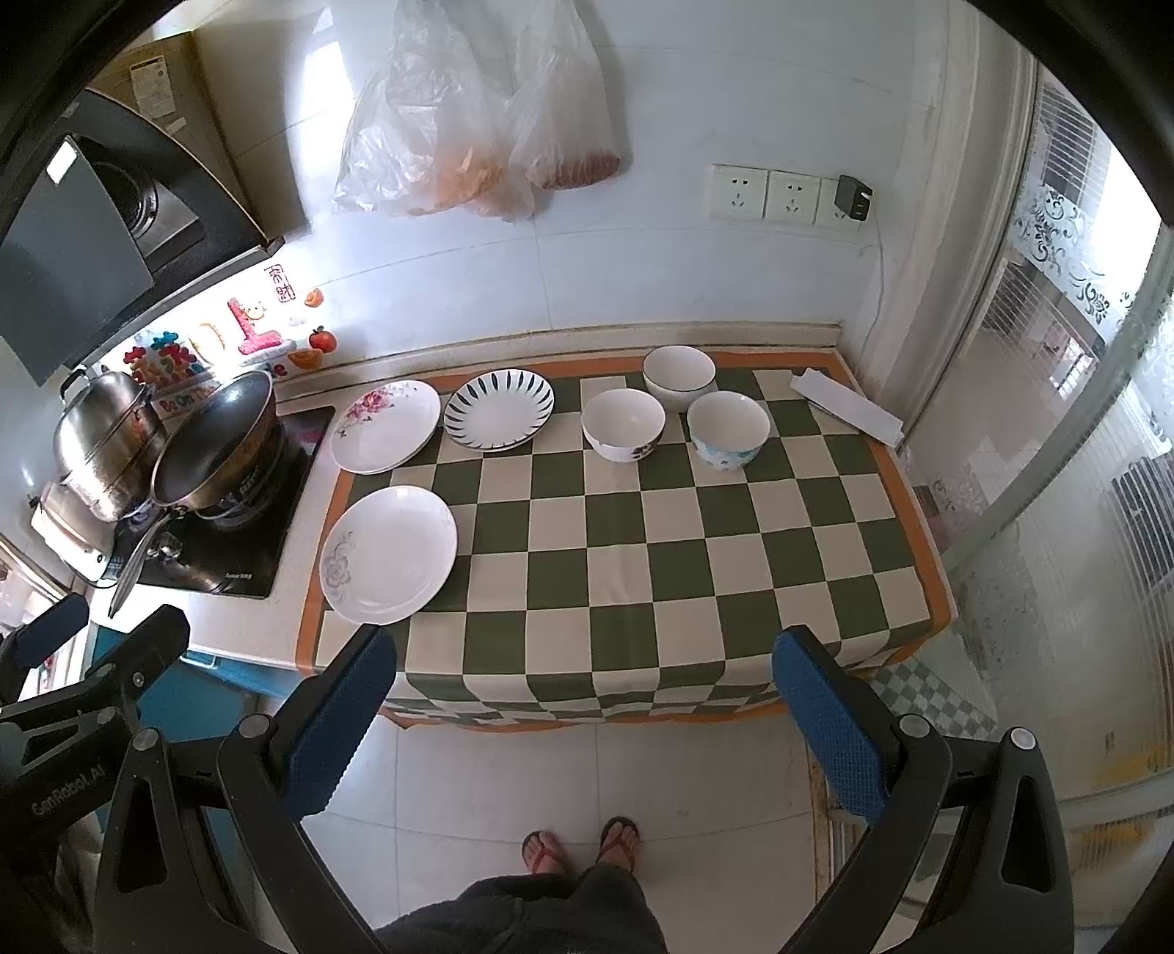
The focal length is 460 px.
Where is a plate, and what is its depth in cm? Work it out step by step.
Position in the image: (499, 409)
Edge pixels: (449, 435), (549, 385)
Size in the image = sqrt((549 - 449)^2 + (435 - 385)^2) = 112 px
Physical size ≈ 18.2 cm
Distance = focal length * physical size / size in the image = 460 * 18.2 / 112 = 74.8 cm
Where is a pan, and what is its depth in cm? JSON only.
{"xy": [210, 455], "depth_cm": 65.6}
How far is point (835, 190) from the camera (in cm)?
51.3
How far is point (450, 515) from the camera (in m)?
0.582
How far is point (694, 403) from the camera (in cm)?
61.8
